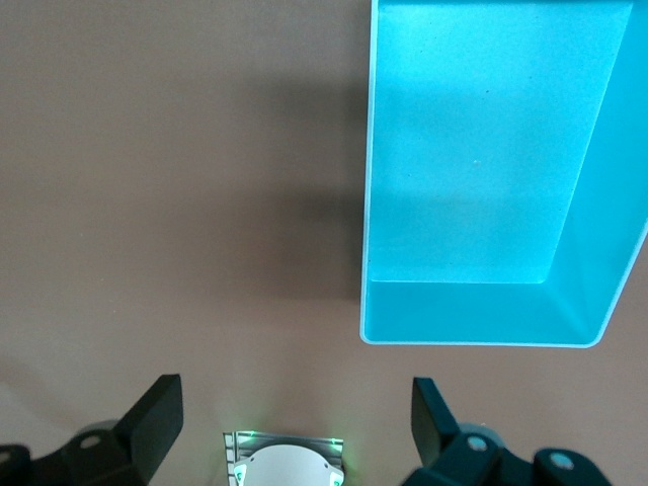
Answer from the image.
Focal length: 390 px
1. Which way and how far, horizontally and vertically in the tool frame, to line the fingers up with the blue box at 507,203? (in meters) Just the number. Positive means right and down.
(0.214, -0.074)
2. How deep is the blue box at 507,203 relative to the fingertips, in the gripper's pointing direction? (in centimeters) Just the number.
27.6
